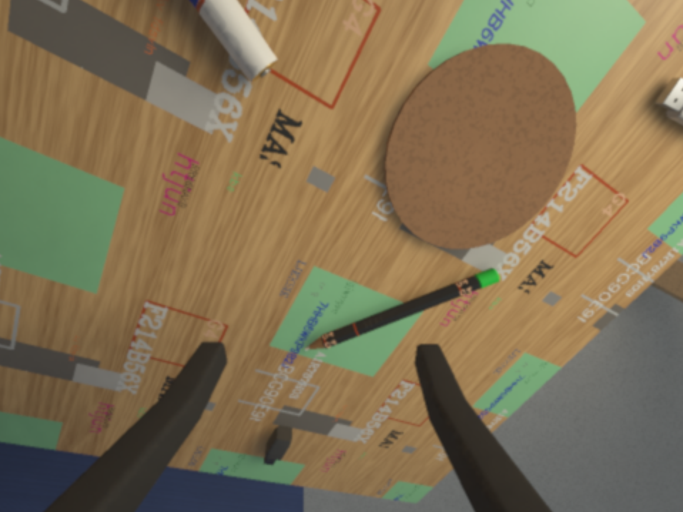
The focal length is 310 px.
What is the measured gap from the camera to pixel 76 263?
163 mm

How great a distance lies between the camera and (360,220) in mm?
169

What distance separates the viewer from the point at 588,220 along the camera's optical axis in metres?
0.19

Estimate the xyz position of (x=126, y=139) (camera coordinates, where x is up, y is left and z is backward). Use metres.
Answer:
(0.052, 0.096, -0.139)

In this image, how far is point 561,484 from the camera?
2012 mm

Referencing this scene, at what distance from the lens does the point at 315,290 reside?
18.7cm

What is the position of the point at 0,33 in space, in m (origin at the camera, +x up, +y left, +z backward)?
(0.084, 0.128, -0.119)

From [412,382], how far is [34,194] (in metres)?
0.25

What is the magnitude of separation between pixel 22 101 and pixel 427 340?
0.24m

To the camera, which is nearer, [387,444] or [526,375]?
[526,375]

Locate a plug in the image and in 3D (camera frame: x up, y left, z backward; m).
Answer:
(278, 444), at (-0.141, 0.047, -0.232)

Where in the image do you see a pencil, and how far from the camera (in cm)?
(407, 310), 19.1 cm

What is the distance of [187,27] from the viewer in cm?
12.4

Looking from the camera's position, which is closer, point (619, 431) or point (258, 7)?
point (258, 7)

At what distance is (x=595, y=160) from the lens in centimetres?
16.8

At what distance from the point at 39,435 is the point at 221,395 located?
0.414ft

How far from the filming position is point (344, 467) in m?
0.28

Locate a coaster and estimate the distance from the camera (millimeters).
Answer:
(479, 146), 153 millimeters

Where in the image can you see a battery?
(231,26)

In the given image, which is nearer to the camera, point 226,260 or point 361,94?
point 361,94

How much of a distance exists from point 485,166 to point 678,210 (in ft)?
0.47
